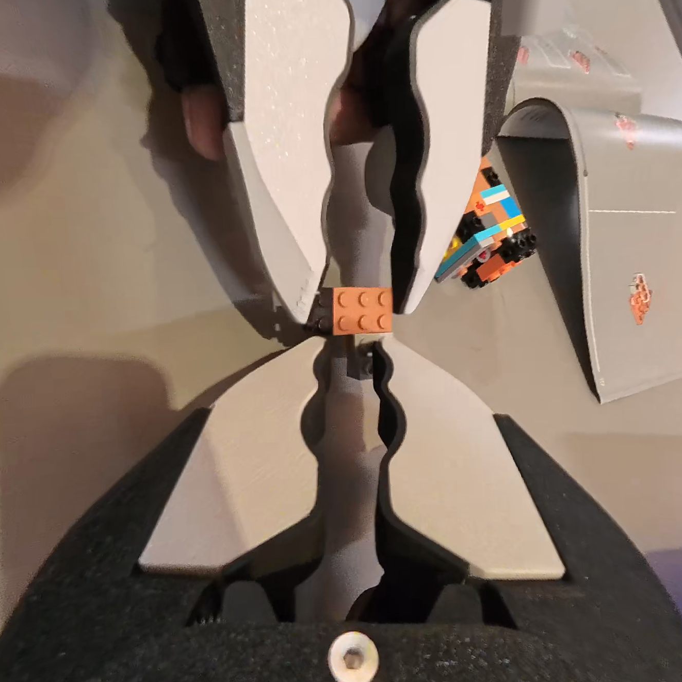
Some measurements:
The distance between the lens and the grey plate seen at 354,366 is 149 millimetres.
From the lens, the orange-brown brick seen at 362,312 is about 142 millimetres away.
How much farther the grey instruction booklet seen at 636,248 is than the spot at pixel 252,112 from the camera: 124 millimetres.
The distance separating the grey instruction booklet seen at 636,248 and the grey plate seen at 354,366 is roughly 189 millimetres.
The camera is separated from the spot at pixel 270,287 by 171 millimetres.
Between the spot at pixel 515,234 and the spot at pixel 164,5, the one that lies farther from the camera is the spot at pixel 515,234.
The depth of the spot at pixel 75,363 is 139 millimetres.
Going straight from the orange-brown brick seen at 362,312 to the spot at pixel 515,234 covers 88 millimetres.
